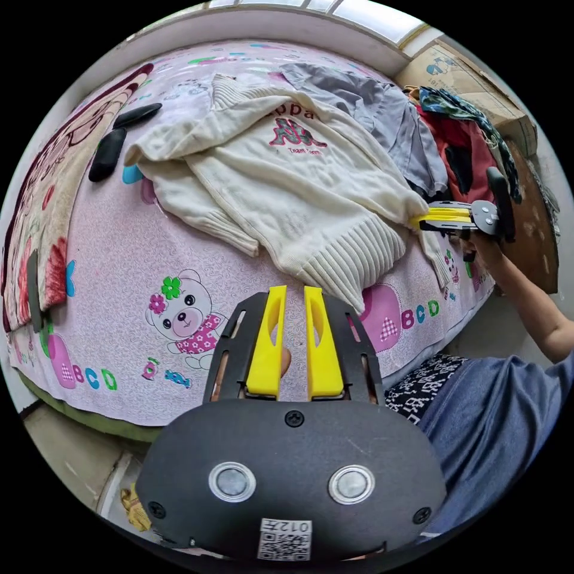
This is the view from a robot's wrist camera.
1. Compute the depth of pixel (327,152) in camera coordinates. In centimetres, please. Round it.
Depth: 29 cm.
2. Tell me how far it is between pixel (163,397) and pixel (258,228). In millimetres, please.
Best guess: 289 mm.
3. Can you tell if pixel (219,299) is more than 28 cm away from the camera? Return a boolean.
False
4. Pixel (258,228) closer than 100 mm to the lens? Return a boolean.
False
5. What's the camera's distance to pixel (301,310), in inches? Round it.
About 9 in.
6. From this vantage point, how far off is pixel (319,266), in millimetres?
The camera is 227 mm from pixel (319,266).
